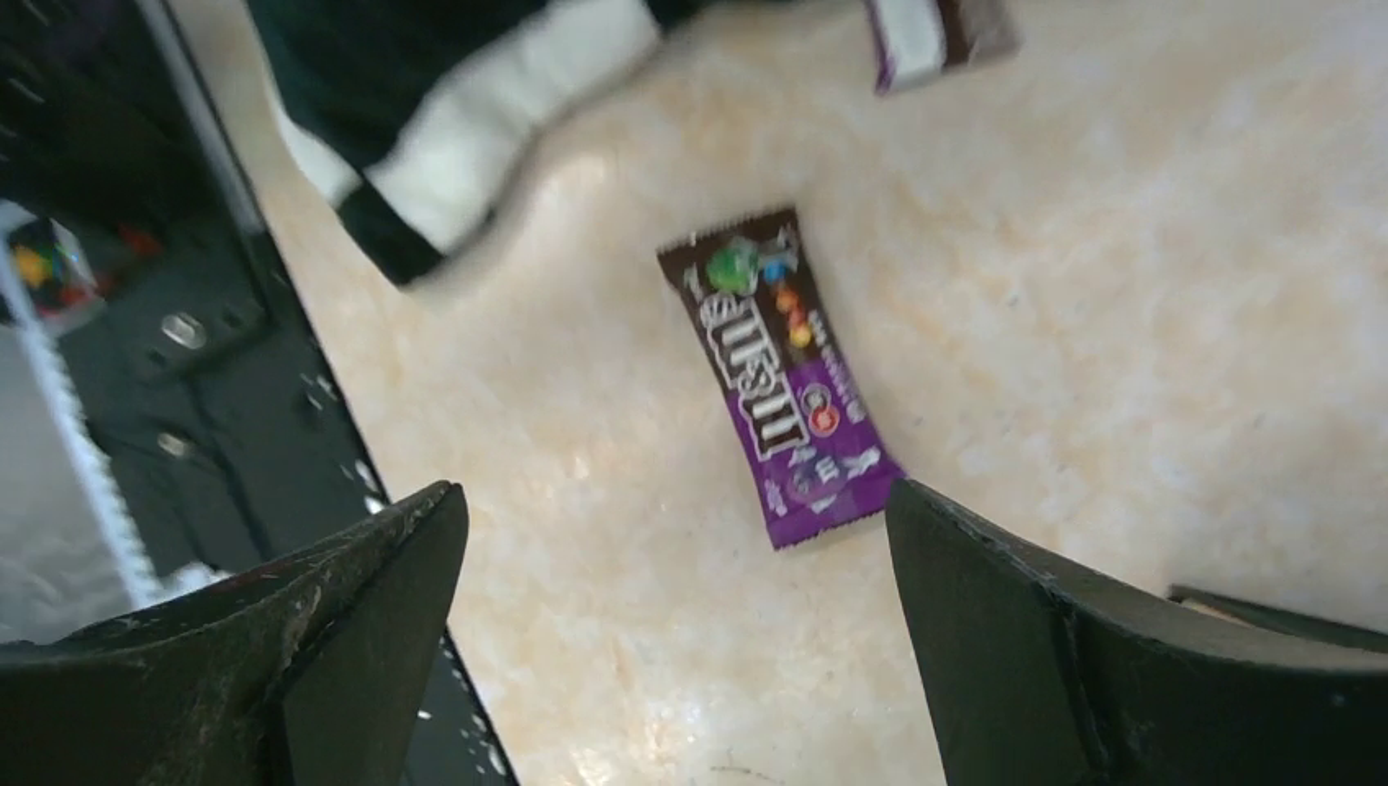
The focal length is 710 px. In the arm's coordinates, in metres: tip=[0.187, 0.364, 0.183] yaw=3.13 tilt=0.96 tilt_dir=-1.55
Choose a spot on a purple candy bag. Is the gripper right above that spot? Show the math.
Purple candy bag: at (739, 277)
Going straight down, the gripper lands at: (702, 477)
Gap right in the image ≈ 0.016 m
Gap up in the image ≈ 0.085 m
Image right, in the arm's axes = (cos(yaw), sin(yaw)) = (cos(3.13), sin(3.13)) = (-1.000, 0.012)
Image up, in the arm's axes = (-sin(yaw), cos(yaw)) = (-0.012, -1.000)
Move = gap right × image right + gap up × image up = 0.016 × (-1.000, 0.012) + 0.085 × (-0.012, -1.000) = (-0.017, -0.085) m
Target = tip + move = (0.187, 0.364) + (-0.017, -0.085) = (0.170, 0.279) m
Length of the move = √((-0.017)² + (-0.085)²) = 0.087 m
Lined up (within 0.02 m)? 0.087 ≥ 0.02, so no
